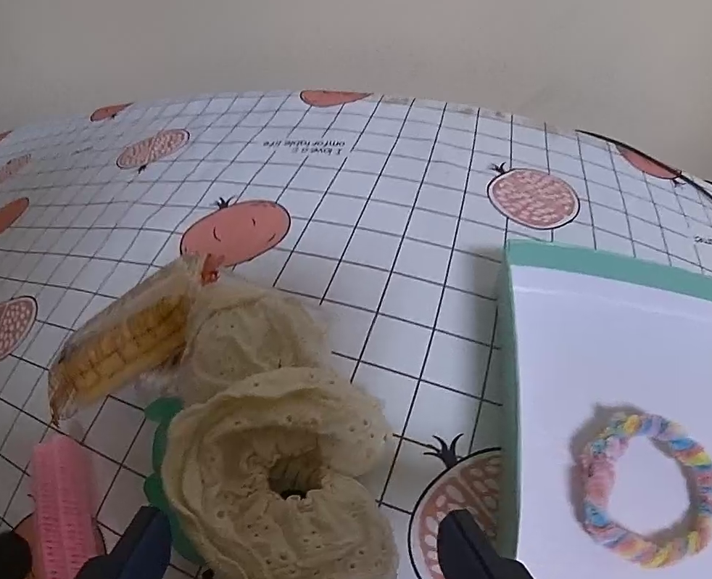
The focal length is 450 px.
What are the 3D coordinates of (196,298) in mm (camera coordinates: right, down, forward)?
(-59, 2, 160)

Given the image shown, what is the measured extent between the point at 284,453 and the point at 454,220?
0.186 meters

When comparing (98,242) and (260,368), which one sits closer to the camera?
(260,368)

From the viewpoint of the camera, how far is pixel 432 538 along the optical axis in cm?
14.8

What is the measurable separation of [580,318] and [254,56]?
1.425 feet

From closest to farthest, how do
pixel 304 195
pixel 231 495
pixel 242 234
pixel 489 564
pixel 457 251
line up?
pixel 489 564 < pixel 231 495 < pixel 457 251 < pixel 242 234 < pixel 304 195

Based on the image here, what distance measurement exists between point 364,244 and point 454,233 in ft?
0.177

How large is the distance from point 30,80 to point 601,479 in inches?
33.26

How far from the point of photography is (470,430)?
17.7 cm

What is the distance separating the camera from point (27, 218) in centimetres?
33.6

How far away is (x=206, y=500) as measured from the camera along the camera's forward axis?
10.7cm

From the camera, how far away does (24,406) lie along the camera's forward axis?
197 millimetres

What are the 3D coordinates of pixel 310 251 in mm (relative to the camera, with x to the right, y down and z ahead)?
(-25, -22, 255)

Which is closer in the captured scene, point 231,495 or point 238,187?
point 231,495

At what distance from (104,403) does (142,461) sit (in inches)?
1.71

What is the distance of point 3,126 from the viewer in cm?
61.8

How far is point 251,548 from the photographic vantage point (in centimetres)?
10.3

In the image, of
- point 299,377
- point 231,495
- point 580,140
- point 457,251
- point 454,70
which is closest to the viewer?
point 231,495

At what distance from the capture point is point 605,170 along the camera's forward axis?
30.9 centimetres

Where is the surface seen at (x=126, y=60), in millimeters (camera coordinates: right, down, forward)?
(-284, -327, 487)

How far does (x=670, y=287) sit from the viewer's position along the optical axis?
8.03 inches

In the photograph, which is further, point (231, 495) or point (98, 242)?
point (98, 242)

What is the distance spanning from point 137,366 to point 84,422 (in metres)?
0.062
